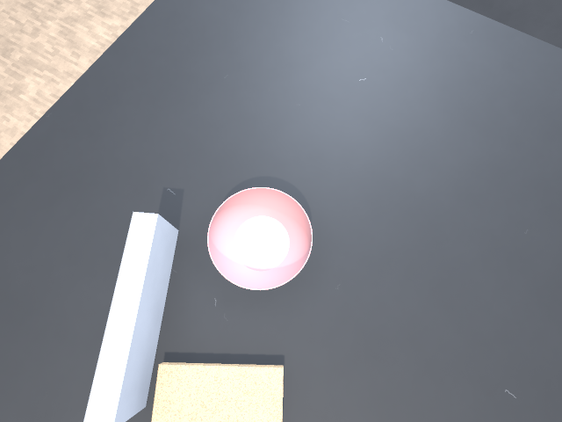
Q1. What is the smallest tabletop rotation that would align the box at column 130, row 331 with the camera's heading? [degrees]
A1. 2 deg

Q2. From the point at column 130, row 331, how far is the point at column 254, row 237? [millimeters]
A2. 139 mm

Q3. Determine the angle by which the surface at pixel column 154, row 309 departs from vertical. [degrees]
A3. 0 deg

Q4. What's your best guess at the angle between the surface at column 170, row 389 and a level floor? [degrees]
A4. 0 deg

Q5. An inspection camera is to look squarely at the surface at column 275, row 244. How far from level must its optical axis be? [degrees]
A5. 90 deg

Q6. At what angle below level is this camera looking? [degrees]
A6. 72 deg

